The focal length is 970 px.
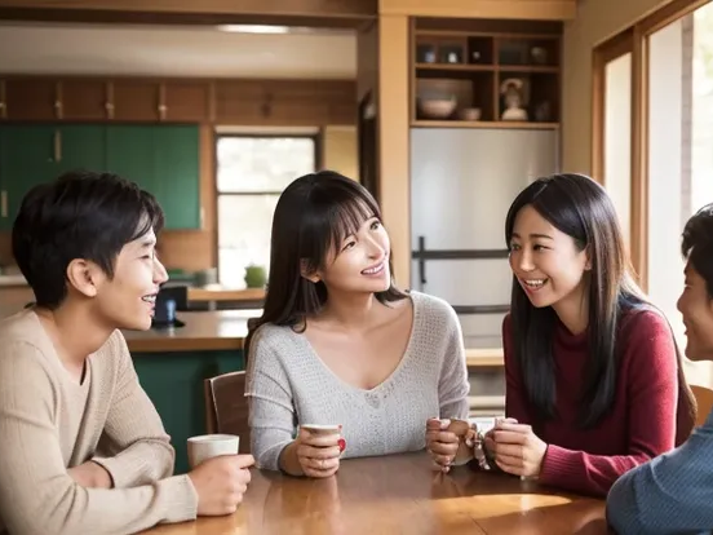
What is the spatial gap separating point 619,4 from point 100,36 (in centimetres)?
362

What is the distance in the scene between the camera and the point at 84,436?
61.9 inches

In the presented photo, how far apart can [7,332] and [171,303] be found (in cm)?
270

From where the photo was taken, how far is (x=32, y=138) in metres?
7.93

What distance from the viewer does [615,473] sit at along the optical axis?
153 centimetres

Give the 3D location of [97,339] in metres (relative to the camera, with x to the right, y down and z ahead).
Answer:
(-0.40, 0.11, 1.51)

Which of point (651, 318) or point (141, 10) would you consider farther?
point (141, 10)

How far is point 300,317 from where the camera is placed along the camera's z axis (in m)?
1.99

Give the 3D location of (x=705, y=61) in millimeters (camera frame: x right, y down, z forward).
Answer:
(1496, -882, 4097)

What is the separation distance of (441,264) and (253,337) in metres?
3.63

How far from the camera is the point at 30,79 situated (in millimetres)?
7869

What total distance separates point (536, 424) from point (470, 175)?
12.3 ft

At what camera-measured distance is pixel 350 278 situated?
6.26 ft

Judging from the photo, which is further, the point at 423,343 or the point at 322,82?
the point at 322,82

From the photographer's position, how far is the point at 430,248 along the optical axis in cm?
552

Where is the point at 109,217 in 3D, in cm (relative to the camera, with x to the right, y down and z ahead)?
(-37, -7, 147)

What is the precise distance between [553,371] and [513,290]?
0.19 metres

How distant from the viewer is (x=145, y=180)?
8.01 metres

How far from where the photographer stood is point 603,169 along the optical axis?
5.11m

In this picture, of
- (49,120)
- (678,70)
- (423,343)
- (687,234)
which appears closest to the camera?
(687,234)

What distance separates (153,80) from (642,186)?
4.64m

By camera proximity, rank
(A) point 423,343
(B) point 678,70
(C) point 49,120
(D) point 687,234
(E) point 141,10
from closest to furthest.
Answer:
1. (D) point 687,234
2. (A) point 423,343
3. (B) point 678,70
4. (E) point 141,10
5. (C) point 49,120

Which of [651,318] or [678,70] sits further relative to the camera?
[678,70]
